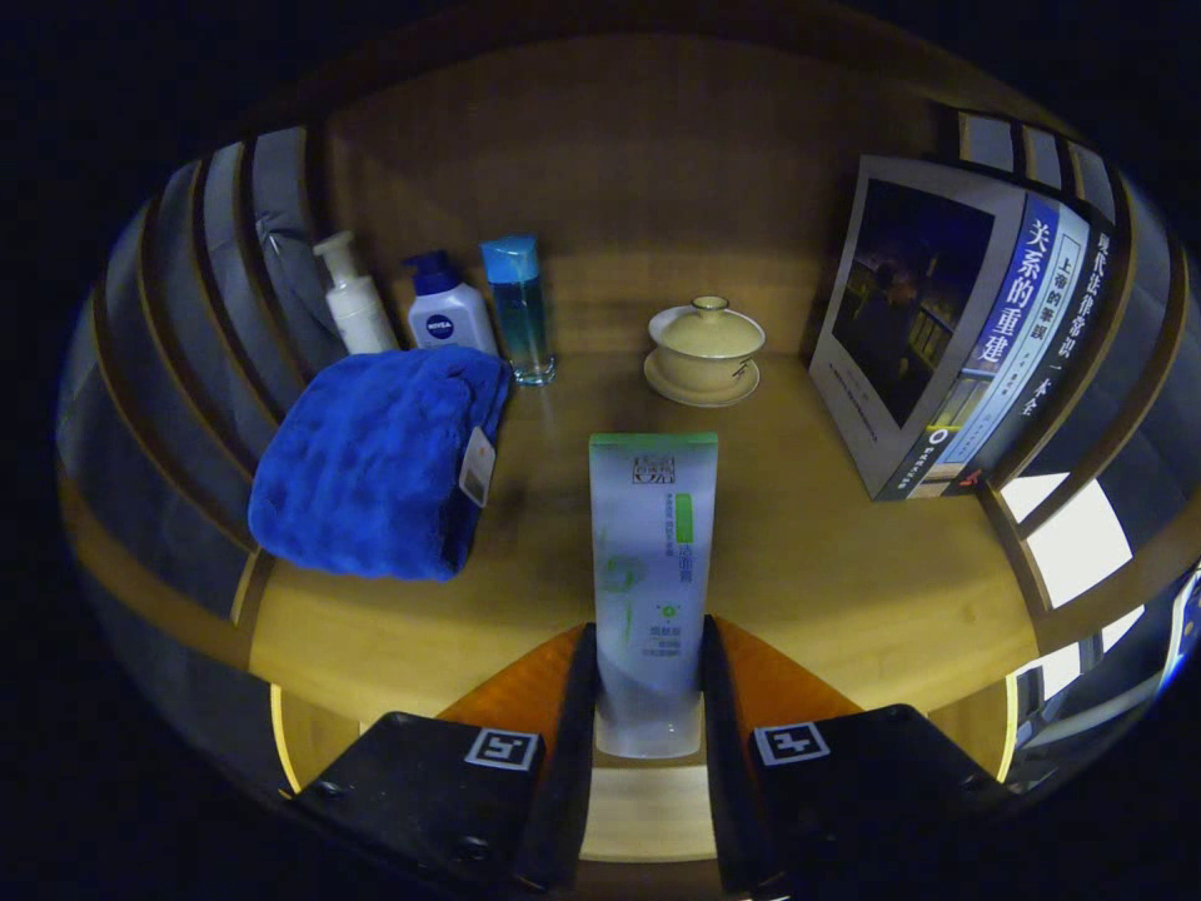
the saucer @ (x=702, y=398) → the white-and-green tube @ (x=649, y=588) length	21.7 cm
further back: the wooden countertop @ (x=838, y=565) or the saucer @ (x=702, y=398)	the saucer
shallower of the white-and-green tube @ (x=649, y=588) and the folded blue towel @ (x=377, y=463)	the white-and-green tube
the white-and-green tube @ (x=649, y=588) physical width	3.4 cm
